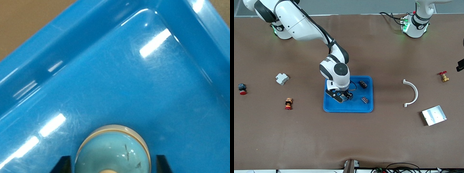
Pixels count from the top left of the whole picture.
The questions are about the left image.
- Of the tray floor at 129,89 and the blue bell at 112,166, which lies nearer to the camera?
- the blue bell
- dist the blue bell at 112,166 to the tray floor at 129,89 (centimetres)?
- 6.7 centimetres
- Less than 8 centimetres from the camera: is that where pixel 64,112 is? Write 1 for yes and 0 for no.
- 0
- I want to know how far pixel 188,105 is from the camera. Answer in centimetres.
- 16.0 centimetres
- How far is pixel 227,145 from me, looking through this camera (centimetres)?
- 15.6 centimetres
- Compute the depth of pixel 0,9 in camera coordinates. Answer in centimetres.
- 17.7 centimetres
